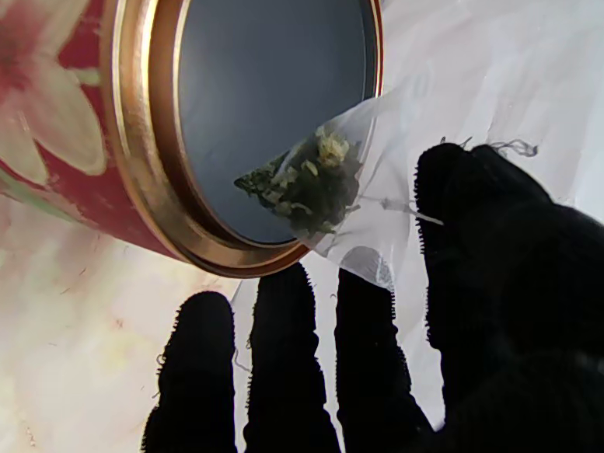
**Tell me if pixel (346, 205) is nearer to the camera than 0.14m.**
yep

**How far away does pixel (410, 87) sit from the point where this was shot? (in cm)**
About 41.8cm.

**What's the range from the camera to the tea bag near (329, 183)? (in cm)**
Around 10.2cm.

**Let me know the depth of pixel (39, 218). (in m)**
Somewhere near 0.245m.

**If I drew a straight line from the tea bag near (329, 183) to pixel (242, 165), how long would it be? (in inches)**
My estimate is 0.8in.

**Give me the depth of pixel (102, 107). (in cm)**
Approximately 7.5cm.

